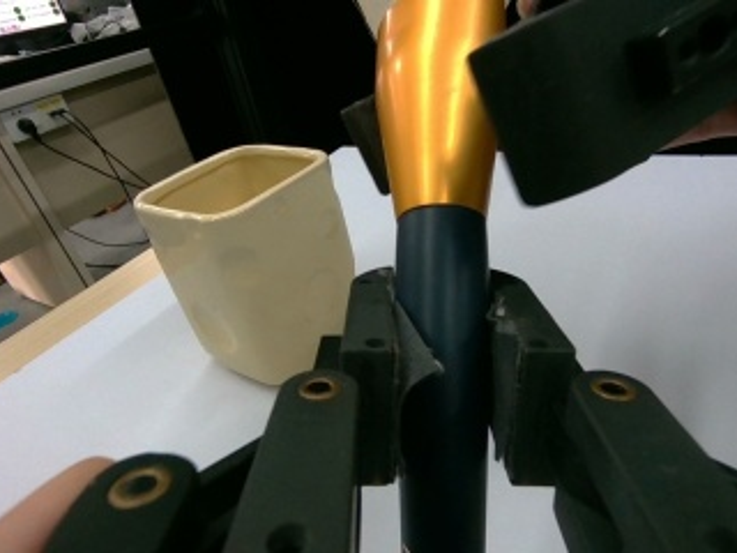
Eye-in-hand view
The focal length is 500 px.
From where the picture was taken, the surface at [572, 337] is about 10.7 in away.
Subtracting the depth of the surface at [724, 355] from that of the surface at [261, 162] gives 2.1 in.
The straight-line distance between the surface at [572, 337] and the surface at [173, 365] is 9.5 in.
Measured from the camera, the surface at [173, 365] sits behind the surface at [496, 379] by 9.3 in.
Looking through the camera, the surface at [392, 144] is about 3.6 in away.
From where the picture was taken, the surface at [130, 95] is about 61.7 in away.
